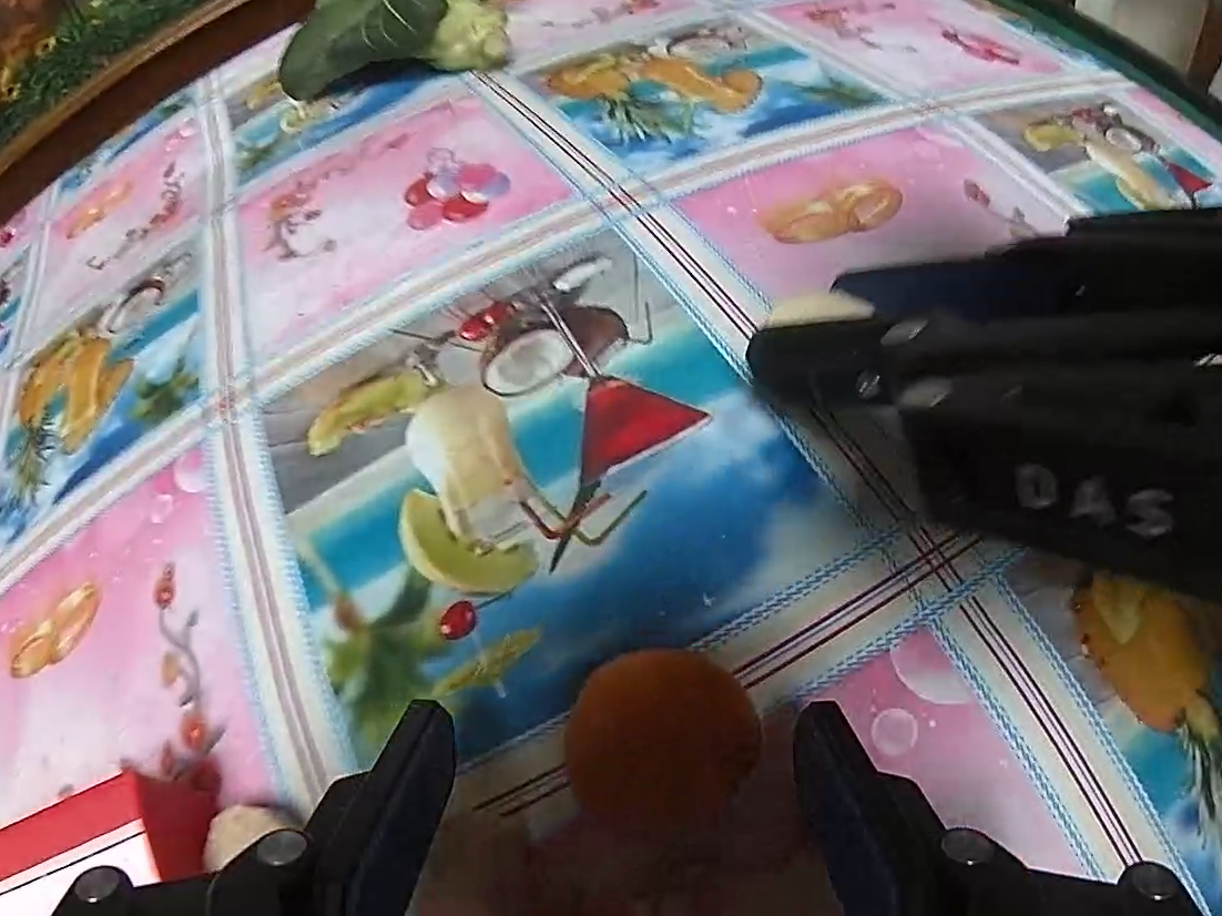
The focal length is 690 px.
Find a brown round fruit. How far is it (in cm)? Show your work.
Position in the image: (660, 732)
Endpoints: (564, 747), (759, 737)
Span in the image = √((759 − 564)² + (747 − 737)²) = 195 px
True span ≈ 3.2 cm
Distance from the camera = focal length × true span / span in the image = 690 × 3.2 / 195 = 11.3 cm
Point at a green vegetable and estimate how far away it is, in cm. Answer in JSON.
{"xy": [407, 1], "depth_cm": 24.4}
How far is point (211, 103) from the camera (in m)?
0.310
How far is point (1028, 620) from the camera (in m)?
0.131
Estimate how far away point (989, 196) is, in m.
0.196
